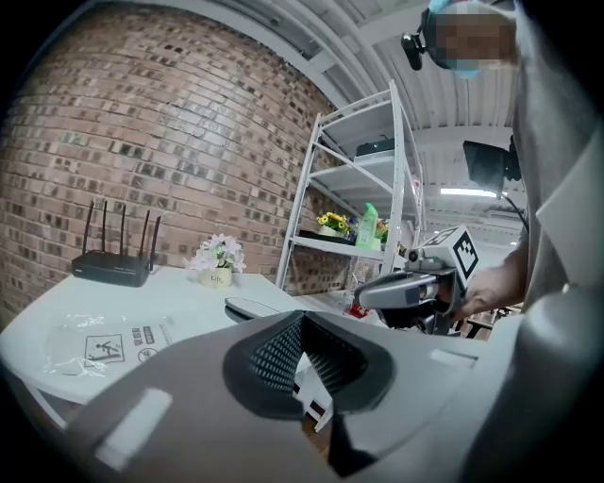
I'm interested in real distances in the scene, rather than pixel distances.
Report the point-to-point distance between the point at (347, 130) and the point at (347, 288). 151.9 cm.
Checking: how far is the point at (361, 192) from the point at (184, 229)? 107.9 cm.
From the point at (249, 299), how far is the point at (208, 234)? 38.3 cm.
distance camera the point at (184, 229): 53.9 cm.
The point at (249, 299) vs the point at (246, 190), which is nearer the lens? The point at (249, 299).
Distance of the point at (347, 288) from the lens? 153.1 cm.
